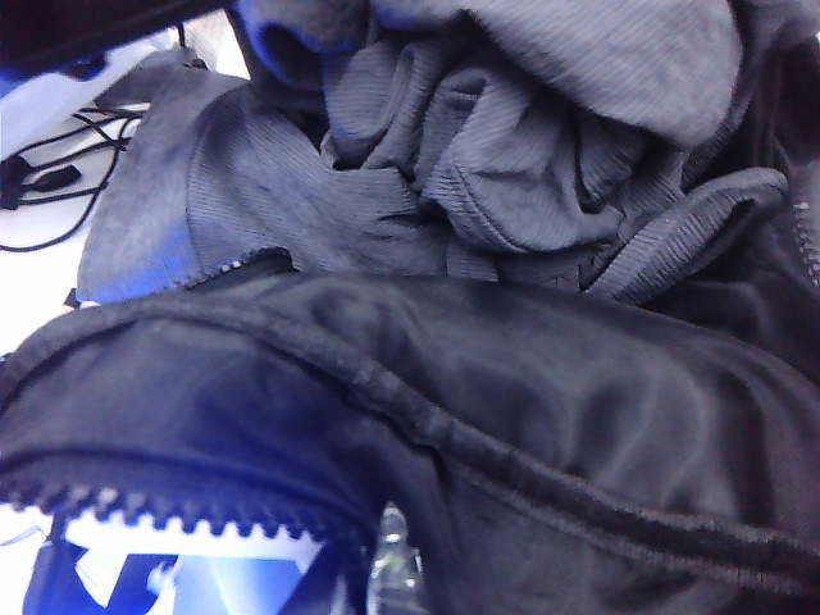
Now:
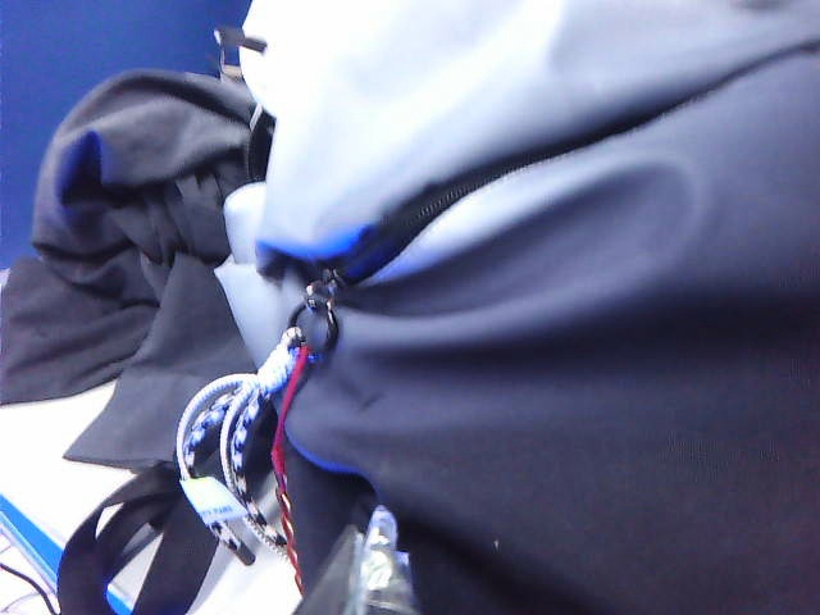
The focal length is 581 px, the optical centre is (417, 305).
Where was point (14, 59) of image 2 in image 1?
out of view
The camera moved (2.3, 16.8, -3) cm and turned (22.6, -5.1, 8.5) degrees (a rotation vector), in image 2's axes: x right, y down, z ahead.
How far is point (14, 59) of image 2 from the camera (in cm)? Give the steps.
In image 1: out of view, so can't triangulate
Depth ≈ 56.3 cm
